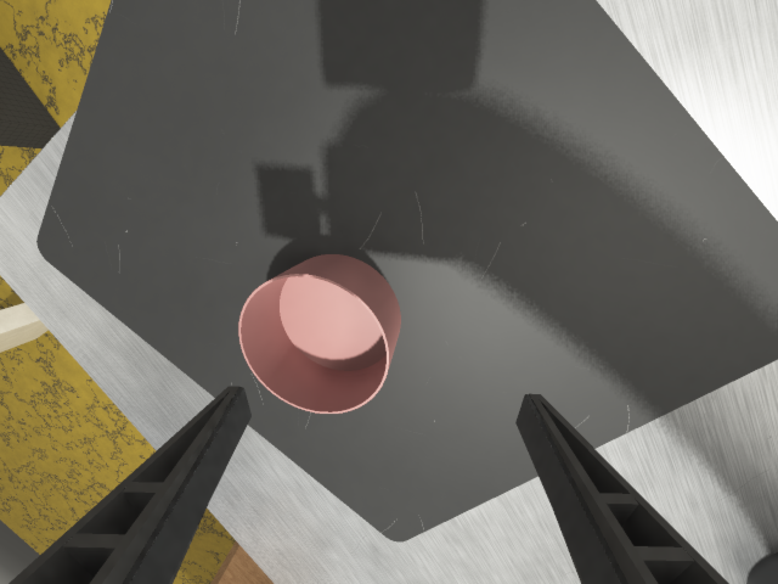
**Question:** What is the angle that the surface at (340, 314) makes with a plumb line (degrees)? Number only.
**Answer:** 90

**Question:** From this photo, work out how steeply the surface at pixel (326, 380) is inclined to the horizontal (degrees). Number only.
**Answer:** 89

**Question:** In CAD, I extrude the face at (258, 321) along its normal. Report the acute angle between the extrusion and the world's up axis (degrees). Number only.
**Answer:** 90

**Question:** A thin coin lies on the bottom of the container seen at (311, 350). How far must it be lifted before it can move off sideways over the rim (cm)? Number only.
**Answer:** 4.0

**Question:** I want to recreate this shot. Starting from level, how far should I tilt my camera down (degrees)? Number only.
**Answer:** 67

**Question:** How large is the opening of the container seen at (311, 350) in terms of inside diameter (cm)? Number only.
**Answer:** 8.1

